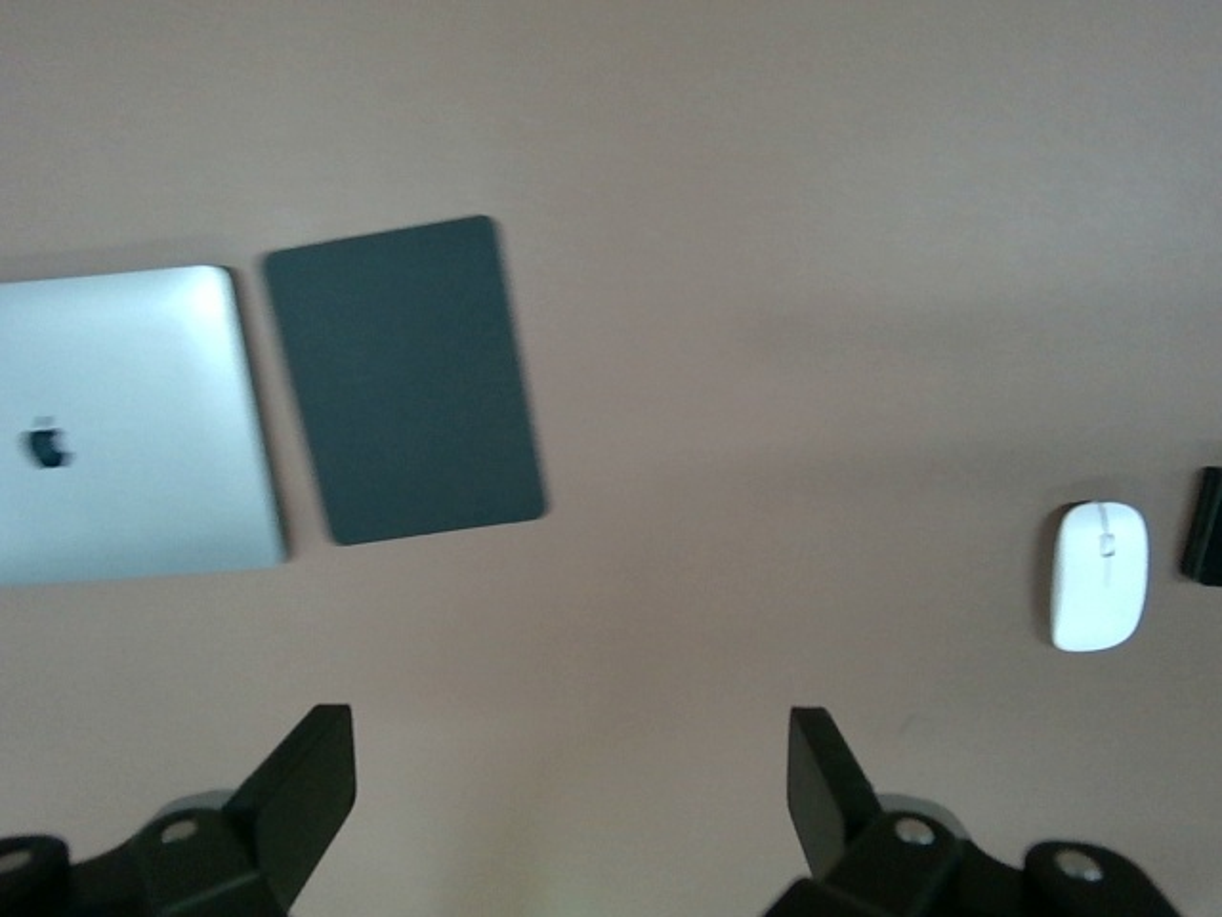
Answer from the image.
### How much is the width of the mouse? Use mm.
63 mm

